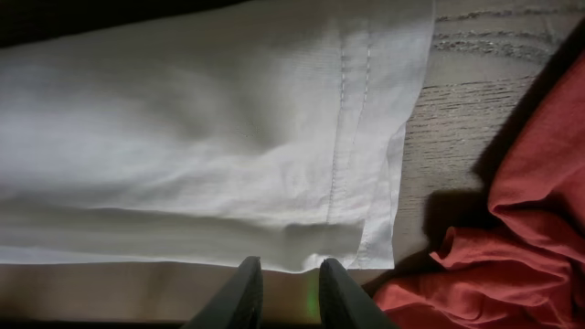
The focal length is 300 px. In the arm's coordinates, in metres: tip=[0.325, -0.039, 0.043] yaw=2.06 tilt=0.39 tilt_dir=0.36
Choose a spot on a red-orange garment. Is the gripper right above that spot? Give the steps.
Red-orange garment: pixel (512, 229)
Going straight down, the gripper lands at: (295, 172)
Offset right in the image: about 0.103 m
Offset up in the image: about -0.029 m
Image right, in the arm's axes = (cos(yaw), sin(yaw)) = (cos(2.06), sin(2.06)) = (-0.470, 0.883)
Image up, in the arm's axes = (-sin(yaw), cos(yaw)) = (-0.883, -0.470)
Move = offset right * image right + offset up * image up = 0.103 * (-0.470, 0.883) + (-0.029) * (-0.883, -0.470) = (-0.023, 0.105) m
Target = tip + move = (0.325, -0.039) + (-0.023, 0.105) = (0.302, 0.066) m
Distance to move = sqrt((-0.023)^2 + 0.105^2) = 0.107 m
Lined up (within 0.02 m)? 0.107 >= 0.02, so no
